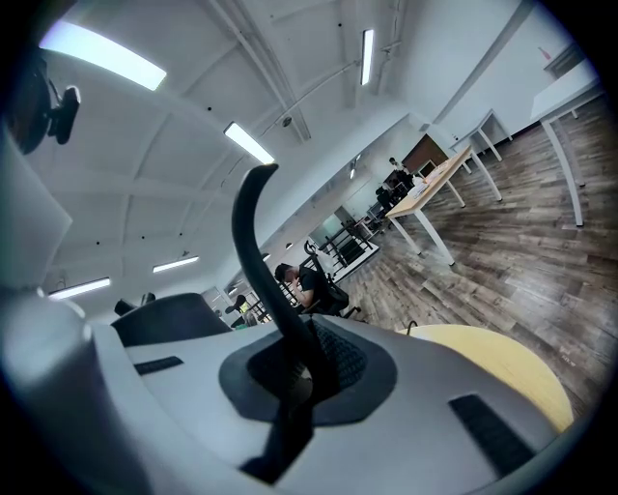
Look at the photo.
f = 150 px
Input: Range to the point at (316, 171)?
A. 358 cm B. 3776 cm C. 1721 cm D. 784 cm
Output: A
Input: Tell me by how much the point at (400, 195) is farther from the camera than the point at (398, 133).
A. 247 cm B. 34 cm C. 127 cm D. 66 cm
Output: C
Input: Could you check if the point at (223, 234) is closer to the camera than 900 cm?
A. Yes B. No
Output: A
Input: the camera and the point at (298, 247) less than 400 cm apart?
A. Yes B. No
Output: B
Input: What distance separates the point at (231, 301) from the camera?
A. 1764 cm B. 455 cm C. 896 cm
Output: B
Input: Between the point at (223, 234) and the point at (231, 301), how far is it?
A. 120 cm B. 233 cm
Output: B
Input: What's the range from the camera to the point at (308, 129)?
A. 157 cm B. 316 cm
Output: B
